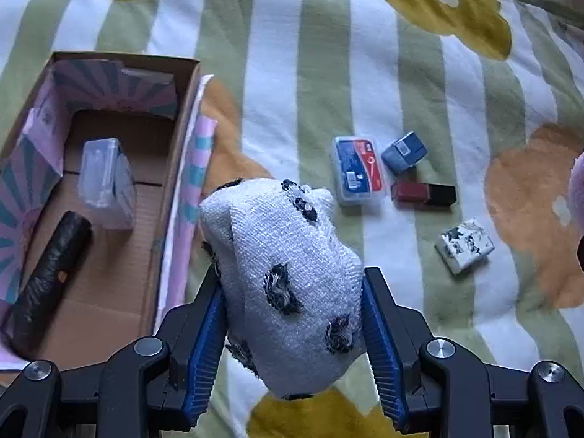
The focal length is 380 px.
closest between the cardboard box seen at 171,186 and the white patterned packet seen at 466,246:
The cardboard box.
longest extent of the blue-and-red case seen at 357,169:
7.8 cm.
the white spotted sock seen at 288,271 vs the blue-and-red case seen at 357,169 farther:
The blue-and-red case.
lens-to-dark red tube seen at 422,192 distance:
42.9 cm.
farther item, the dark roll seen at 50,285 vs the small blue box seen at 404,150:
The small blue box.
